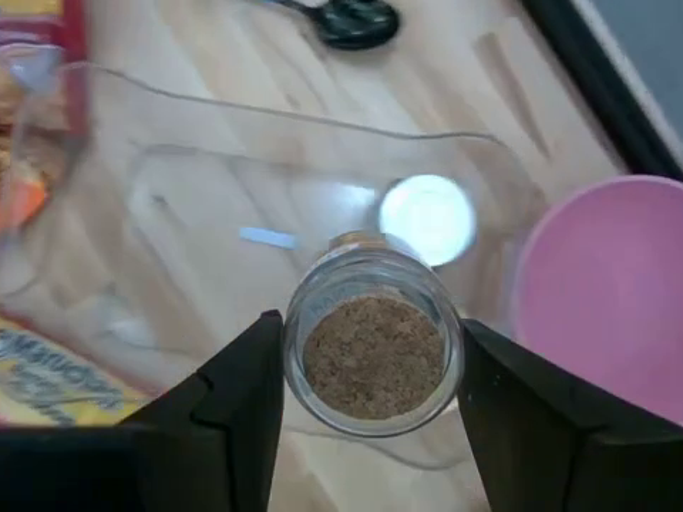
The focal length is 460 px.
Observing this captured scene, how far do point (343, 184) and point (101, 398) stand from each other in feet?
0.712

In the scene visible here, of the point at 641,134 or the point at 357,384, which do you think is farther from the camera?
the point at 641,134

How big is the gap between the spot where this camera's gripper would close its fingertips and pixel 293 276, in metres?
0.228

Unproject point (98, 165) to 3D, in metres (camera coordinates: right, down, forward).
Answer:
(-0.175, -0.065, 0.326)

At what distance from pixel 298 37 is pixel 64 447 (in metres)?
0.350

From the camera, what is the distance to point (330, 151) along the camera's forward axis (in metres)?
0.337

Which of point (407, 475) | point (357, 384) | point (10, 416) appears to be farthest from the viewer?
point (407, 475)

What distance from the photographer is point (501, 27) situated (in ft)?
1.133

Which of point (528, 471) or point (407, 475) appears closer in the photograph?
point (528, 471)

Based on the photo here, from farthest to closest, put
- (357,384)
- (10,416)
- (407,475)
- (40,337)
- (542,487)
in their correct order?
(407,475)
(40,337)
(10,416)
(357,384)
(542,487)

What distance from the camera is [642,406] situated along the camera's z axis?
284 mm

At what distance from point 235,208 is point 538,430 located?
0.950 ft

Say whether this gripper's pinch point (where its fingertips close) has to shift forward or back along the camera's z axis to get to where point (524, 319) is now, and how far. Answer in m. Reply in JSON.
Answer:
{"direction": "forward", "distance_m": 0.173}

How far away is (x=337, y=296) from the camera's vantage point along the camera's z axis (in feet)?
0.310

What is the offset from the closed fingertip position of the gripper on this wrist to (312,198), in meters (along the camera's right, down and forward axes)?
(-0.029, -0.061, 0.226)

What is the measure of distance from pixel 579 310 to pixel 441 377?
0.276 m

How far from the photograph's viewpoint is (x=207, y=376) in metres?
0.073

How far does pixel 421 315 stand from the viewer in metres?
0.093

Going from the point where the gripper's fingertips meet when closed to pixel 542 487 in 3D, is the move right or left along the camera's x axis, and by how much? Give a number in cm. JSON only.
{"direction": "right", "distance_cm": 2.2}

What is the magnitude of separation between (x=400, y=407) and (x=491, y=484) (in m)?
0.021

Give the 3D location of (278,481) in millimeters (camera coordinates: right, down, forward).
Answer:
(-46, 162, 329)

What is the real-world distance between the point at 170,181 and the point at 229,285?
86 mm

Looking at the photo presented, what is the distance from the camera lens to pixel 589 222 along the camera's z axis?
30.6 centimetres

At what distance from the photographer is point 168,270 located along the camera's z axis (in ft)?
1.074

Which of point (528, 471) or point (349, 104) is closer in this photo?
point (528, 471)

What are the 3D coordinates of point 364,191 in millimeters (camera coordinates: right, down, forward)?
(17, -47, 338)

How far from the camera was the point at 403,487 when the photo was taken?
0.334 meters
